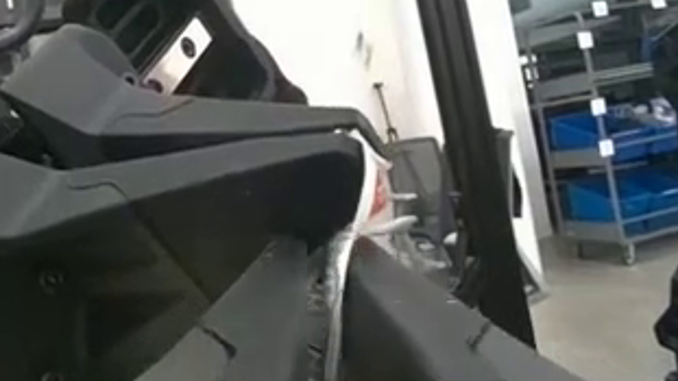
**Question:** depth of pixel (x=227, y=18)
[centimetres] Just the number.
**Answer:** 20.8

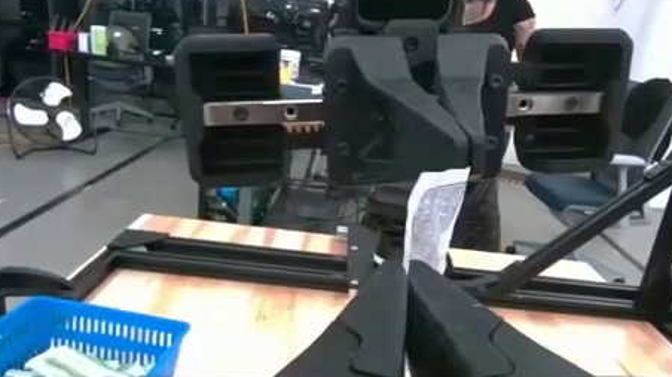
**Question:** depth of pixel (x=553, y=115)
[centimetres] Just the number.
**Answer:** 21.2

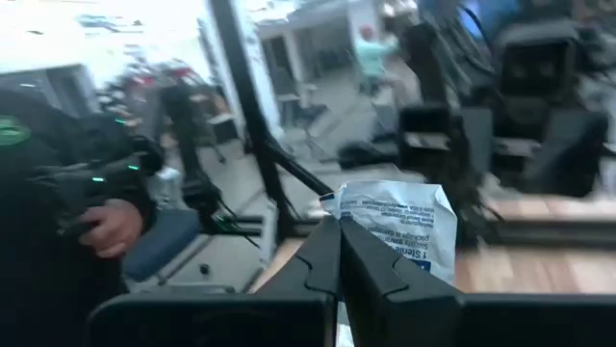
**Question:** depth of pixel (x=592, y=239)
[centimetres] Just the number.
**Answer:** 50.9

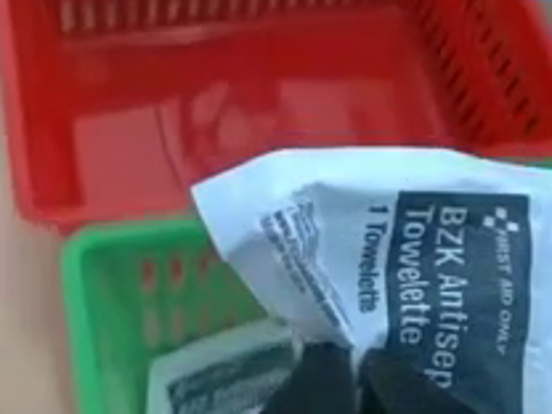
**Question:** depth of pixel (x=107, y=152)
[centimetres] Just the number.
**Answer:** 27.4

